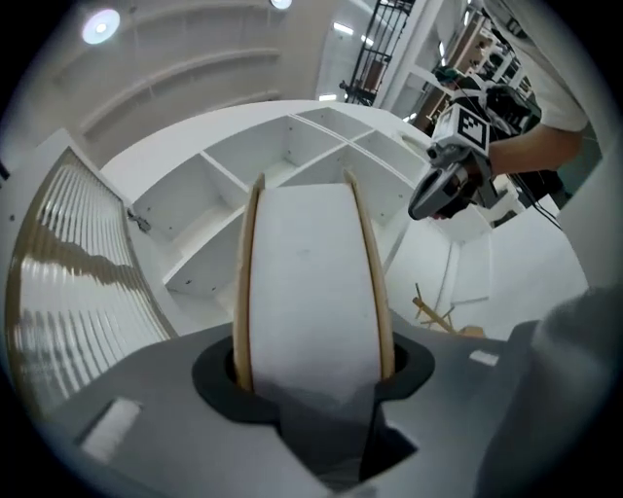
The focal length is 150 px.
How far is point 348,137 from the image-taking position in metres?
0.67

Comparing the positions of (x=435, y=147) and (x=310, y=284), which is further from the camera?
(x=435, y=147)

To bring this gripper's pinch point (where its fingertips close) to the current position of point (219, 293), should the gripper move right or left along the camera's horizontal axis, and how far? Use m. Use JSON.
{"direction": "left", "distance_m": 0.309}

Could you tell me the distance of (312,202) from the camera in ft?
0.33

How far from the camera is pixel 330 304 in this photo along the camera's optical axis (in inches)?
3.16

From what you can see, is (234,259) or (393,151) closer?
(234,259)

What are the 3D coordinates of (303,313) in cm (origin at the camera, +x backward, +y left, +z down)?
(-7.9, 0.6, 3.8)

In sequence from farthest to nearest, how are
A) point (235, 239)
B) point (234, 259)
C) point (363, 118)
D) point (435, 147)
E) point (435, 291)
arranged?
point (363, 118)
point (435, 291)
point (234, 259)
point (235, 239)
point (435, 147)

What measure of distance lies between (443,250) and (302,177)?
2.621 feet

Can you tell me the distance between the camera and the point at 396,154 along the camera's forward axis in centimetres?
57.8

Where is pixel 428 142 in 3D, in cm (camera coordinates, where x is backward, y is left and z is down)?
(-129.3, -142.0, -129.2)

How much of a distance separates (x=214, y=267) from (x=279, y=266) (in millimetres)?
329

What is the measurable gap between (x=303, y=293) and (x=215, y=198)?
62.7 centimetres

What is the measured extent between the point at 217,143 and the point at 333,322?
58.3cm

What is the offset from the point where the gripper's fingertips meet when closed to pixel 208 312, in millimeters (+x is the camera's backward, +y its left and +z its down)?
(-187, 263, 107)

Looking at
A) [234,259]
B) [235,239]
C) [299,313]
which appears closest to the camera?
[299,313]

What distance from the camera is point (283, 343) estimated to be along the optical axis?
2.86 inches

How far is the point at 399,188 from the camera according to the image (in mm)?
454

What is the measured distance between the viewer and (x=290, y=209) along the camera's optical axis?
0.324ft

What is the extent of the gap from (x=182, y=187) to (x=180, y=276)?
333 mm

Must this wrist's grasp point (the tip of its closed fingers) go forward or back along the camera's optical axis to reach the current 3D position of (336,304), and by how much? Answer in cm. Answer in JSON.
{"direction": "back", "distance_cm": 3.0}

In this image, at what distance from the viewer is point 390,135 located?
109.7 centimetres

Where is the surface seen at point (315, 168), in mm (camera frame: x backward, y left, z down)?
(-415, -8, -239)

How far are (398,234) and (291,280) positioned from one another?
33.8 centimetres

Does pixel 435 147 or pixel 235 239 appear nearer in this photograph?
pixel 435 147

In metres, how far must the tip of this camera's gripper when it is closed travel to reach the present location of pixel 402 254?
0.62

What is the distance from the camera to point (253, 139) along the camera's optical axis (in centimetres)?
47.0
